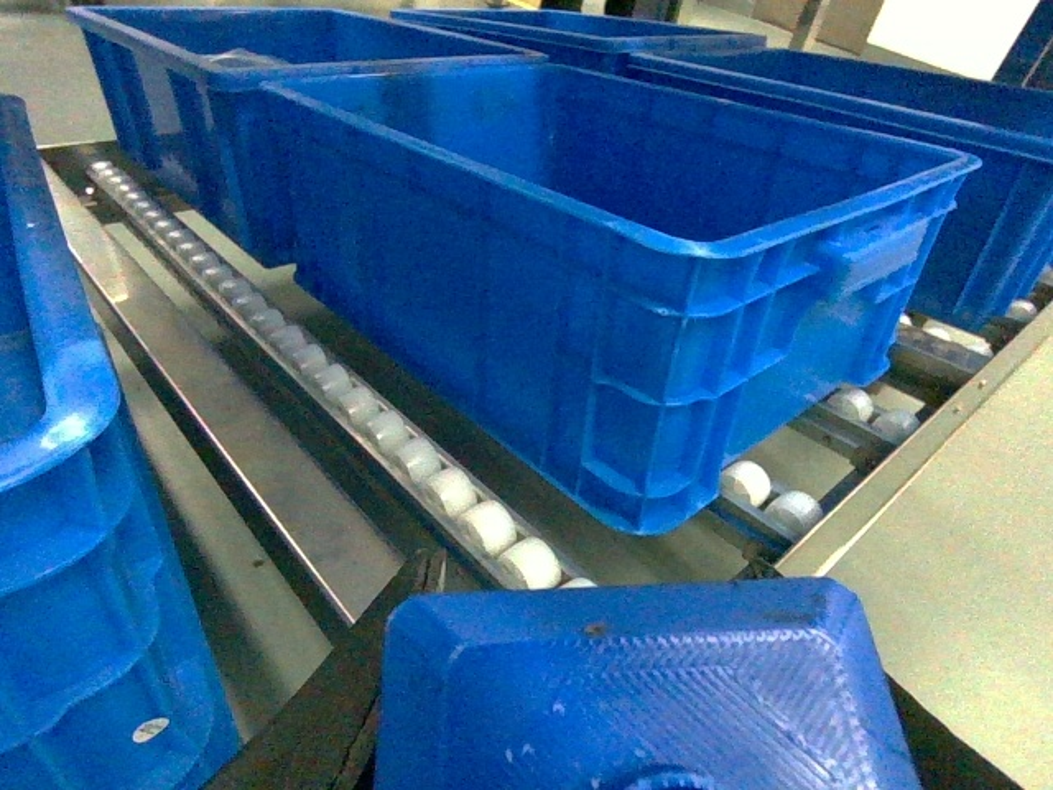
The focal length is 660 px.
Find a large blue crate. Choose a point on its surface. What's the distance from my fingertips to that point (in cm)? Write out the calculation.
Where the fingertips would meet: pixel (598, 559), depth ≈ 10.0 cm
Large blue crate: pixel (634, 300), depth ≈ 29.4 cm
Ahead = object depth - fingertip depth = 29.4 - 10.0 = 19.4 cm
Right of the fingertips ≈ 3.3 cm
Down from the fingertips ≈ -7.1 cm
Total distance = √(ahead² + right² + down²) = √(19.4² + 3.3² + (-7.1)²) = 20.9 cm
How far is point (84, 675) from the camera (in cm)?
18.3
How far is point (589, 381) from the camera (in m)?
0.336
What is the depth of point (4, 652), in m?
0.163
